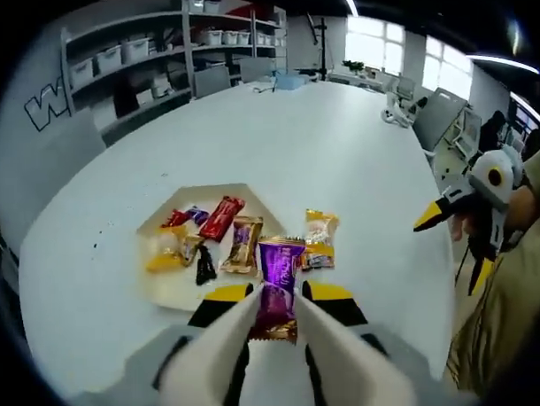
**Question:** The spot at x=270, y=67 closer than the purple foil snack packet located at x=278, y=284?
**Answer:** no

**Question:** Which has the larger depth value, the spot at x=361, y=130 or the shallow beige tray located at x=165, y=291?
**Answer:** the spot at x=361, y=130

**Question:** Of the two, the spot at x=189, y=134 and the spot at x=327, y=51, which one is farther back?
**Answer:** the spot at x=327, y=51

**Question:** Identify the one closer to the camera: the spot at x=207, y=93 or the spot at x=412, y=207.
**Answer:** the spot at x=412, y=207

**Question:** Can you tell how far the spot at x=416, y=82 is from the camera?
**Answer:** 106 inches

